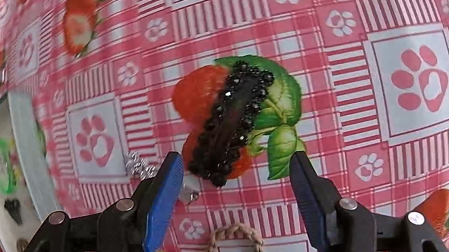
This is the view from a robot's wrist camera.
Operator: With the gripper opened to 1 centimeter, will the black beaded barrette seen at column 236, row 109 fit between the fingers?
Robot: nope
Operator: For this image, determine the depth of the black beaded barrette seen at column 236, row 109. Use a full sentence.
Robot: Along the camera's viewing axis, the black beaded barrette seen at column 236, row 109 is 14.7 centimeters out.
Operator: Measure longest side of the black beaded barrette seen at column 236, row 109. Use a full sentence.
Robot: Measured along its longest side, the black beaded barrette seen at column 236, row 109 is about 7.8 centimeters.
